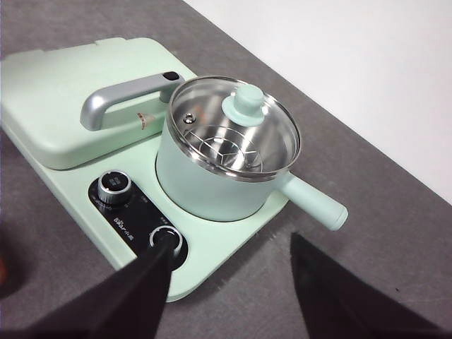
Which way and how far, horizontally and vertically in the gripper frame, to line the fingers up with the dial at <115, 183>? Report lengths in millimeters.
123 millimeters left, 64 millimeters down
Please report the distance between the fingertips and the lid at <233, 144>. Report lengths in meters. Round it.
0.29 meters
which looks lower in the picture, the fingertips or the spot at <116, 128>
the fingertips
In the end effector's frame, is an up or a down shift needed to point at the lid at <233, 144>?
down
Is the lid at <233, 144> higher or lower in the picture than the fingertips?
higher
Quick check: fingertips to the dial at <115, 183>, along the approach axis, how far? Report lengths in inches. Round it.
8 inches
